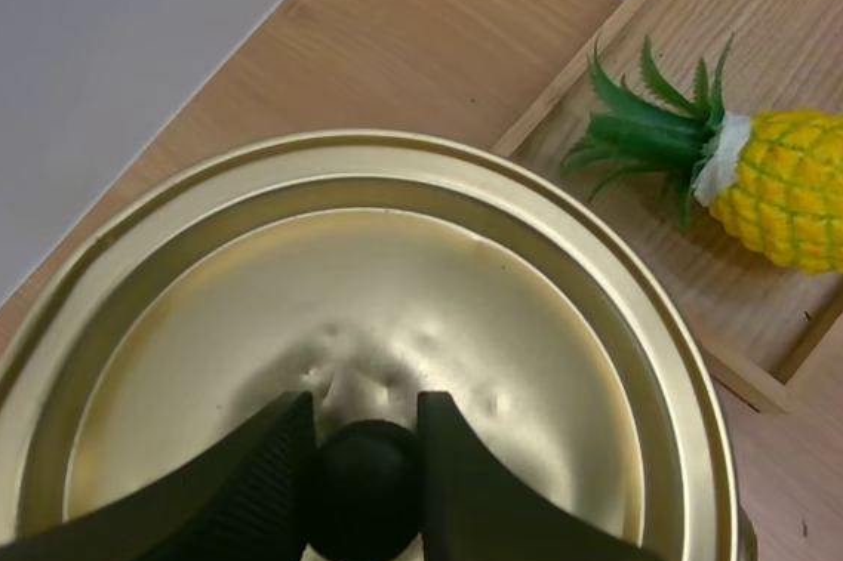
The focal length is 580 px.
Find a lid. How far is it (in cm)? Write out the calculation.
Pixel: (363, 270)
Edges: (23, 330), (713, 392)
Size in the image = √((713 - 23)² + (392 - 330)²) = 693 px
True size ≈ 16.0 cm
Distance from the camera = focal length · true size / size in the image = 580 · 16.0 / 693 = 13.4 cm
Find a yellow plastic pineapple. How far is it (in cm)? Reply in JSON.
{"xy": [794, 181], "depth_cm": 20.1}
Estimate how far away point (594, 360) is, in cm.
14.3
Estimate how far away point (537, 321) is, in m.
0.14
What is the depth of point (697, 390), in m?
0.13
